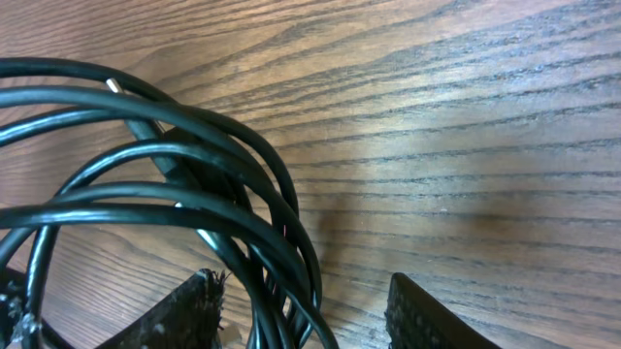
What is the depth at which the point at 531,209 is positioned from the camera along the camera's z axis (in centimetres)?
11.0

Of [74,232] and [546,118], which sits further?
[74,232]

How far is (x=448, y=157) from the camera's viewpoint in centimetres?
12.2

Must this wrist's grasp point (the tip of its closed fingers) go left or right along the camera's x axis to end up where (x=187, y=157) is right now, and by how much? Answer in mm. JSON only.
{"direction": "left", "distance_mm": 33}

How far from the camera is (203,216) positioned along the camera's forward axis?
81 millimetres

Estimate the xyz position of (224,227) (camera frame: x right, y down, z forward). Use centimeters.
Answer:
(-2.2, 1.4, 8.3)

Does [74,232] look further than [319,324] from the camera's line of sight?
Yes

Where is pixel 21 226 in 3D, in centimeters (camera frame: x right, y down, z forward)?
(-6.6, 1.2, 7.2)

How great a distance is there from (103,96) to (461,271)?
132mm

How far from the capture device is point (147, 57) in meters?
0.200

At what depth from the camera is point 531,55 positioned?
0.355ft

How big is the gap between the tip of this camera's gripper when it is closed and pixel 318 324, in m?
0.019

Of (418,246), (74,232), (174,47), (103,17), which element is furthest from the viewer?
(74,232)

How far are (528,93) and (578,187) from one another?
36 mm

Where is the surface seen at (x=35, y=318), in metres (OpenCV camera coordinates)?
(-0.078, 0.042, 0.089)

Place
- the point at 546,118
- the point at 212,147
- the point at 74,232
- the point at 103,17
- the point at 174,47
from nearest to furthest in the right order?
the point at 212,147, the point at 546,118, the point at 174,47, the point at 103,17, the point at 74,232

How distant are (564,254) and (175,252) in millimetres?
193

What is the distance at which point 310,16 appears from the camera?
14.6 centimetres

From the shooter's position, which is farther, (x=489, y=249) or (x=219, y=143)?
(x=489, y=249)

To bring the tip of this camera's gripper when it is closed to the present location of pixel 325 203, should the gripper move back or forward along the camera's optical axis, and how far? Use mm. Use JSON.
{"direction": "forward", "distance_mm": 52}

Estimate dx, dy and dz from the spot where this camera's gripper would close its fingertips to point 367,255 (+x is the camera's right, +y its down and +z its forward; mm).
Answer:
(26, 1, 44)

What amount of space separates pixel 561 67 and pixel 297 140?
4.08 inches

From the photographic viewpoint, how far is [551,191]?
10.7cm

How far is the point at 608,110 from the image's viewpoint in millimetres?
100

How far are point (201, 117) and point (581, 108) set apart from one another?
122mm

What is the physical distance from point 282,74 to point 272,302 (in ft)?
0.342

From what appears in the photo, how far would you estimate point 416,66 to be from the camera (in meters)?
0.125
